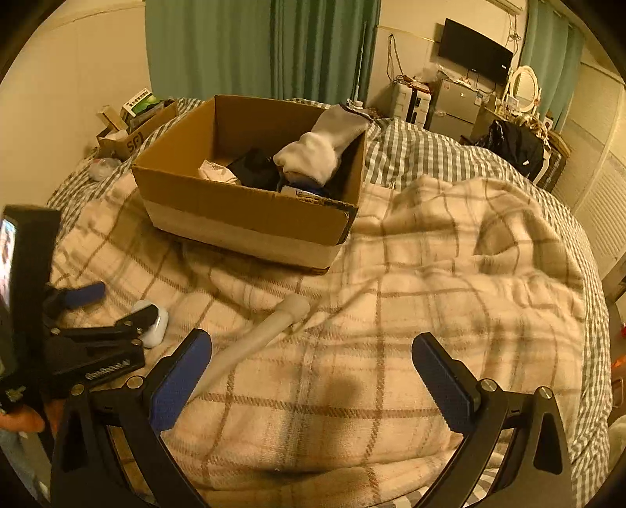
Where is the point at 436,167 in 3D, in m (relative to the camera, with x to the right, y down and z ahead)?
(0.211, -0.161, 0.350)

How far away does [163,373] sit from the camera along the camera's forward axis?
66mm

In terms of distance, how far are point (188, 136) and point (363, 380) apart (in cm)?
32.0

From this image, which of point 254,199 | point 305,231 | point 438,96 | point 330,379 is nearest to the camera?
point 330,379

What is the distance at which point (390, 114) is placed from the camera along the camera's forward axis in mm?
1685

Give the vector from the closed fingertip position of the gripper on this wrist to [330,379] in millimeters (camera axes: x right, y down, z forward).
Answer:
(9, 34, 3)

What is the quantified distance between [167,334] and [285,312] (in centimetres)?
12.6

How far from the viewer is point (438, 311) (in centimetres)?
17.0

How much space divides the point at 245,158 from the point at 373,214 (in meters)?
0.188

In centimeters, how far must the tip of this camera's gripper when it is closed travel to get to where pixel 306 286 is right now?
11.1

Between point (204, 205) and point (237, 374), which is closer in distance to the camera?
point (237, 374)

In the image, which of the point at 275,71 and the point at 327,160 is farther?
the point at 275,71

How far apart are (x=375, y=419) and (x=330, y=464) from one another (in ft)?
0.121

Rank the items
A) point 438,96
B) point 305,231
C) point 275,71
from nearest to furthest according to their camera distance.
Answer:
1. point 305,231
2. point 438,96
3. point 275,71

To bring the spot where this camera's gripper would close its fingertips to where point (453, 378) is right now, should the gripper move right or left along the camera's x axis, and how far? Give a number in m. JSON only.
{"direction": "right", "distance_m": 0.049}

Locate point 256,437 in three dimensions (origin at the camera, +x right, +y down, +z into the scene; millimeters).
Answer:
(-31, 98, 106)

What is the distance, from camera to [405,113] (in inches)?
59.92

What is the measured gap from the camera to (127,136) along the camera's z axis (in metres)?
0.384

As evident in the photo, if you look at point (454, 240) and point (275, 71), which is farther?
point (275, 71)

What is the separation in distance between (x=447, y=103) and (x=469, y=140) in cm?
43.9

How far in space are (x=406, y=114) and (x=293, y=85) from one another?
112.1 centimetres

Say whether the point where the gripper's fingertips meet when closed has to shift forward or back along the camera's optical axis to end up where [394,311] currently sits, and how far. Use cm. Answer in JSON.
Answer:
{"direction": "forward", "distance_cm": 5.0}

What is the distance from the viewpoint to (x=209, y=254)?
250 mm

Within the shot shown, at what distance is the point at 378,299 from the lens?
19.0 cm

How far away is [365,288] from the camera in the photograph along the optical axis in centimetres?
20.3

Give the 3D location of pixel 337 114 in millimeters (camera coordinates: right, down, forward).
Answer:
(29, -167, 235)

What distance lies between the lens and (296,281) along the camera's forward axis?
0.242 m
